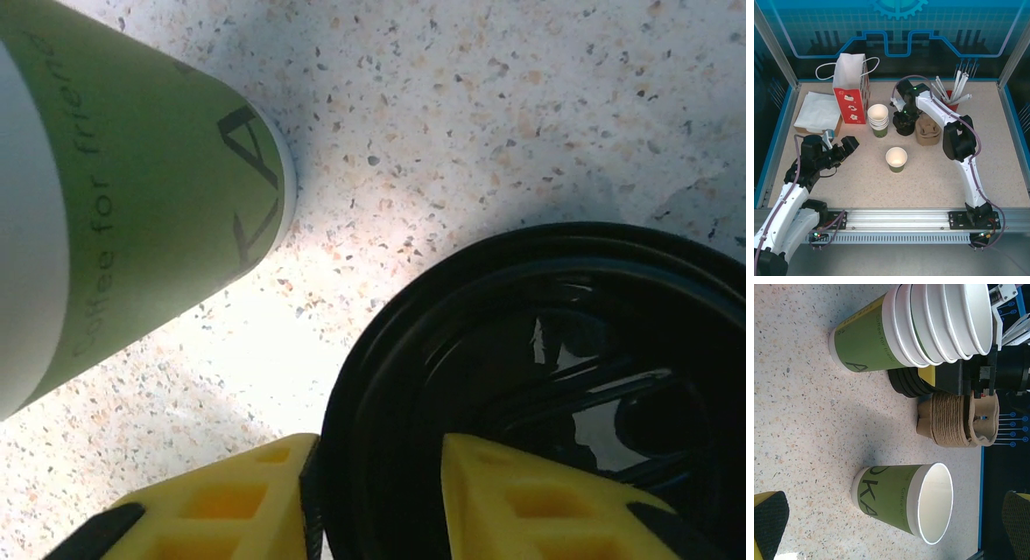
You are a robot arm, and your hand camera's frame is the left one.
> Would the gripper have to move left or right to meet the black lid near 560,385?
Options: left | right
right
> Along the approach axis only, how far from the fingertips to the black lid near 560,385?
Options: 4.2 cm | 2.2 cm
2.2 cm
